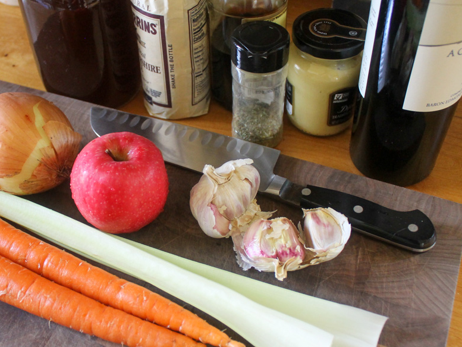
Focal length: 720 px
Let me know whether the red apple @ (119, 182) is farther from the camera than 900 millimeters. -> no
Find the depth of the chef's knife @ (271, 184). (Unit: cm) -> 54.7 centimeters
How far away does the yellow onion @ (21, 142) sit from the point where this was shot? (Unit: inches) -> 21.2 inches
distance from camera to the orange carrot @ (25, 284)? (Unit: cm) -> 50.6 centimeters
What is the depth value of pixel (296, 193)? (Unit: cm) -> 53.7 centimeters
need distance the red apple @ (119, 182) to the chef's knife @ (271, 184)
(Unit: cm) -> 12.2 centimeters
